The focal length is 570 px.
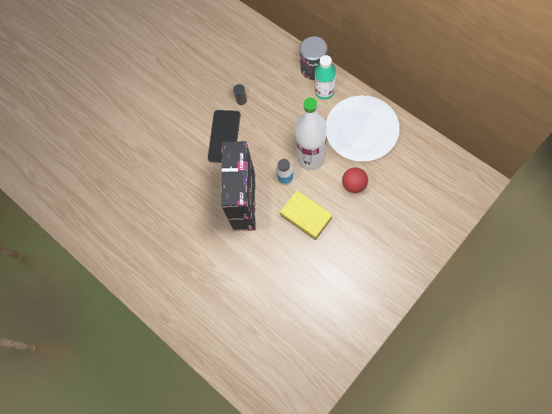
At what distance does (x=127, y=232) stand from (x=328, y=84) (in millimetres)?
667

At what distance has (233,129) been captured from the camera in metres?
1.583

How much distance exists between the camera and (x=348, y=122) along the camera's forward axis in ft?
5.155

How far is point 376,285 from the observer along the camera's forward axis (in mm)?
1430

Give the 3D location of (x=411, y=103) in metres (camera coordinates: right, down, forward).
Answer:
(0.489, -0.371, 2.078)

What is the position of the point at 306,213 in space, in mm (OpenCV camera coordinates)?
(78, 17, 1464)

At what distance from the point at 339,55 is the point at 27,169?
1.192 m

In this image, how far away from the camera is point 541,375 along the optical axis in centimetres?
203.2

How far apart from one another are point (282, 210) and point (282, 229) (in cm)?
5.4

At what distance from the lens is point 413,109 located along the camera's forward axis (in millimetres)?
2103

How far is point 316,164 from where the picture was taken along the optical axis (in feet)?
4.936

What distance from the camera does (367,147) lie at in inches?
60.75

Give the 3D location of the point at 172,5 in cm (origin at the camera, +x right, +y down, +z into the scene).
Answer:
(-31.6, -61.8, 173.9)

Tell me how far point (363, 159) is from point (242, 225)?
368 mm

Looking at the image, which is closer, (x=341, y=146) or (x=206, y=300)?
(x=206, y=300)

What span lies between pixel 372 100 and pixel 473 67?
1.136 ft

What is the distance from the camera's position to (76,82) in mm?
1676

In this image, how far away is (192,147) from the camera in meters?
1.584

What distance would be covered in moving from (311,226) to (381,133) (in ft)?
1.087
